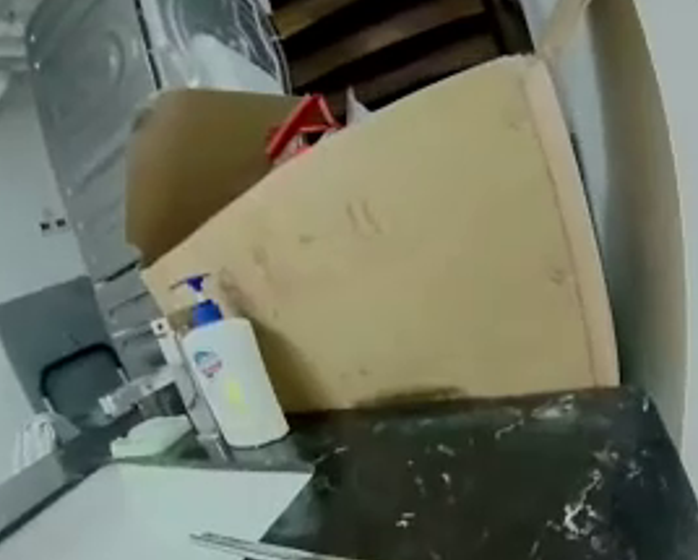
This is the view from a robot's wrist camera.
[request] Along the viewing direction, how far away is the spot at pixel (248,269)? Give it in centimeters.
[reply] 42.3 cm.
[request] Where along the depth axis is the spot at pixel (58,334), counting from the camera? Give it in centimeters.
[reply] 193.3 cm.
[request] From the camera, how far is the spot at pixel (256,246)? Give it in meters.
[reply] 0.406 m.
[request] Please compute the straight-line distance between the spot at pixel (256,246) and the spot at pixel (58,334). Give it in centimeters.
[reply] 217.1 cm.
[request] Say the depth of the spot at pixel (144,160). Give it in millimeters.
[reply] 489 mm.
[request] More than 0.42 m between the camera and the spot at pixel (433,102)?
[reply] Nope.
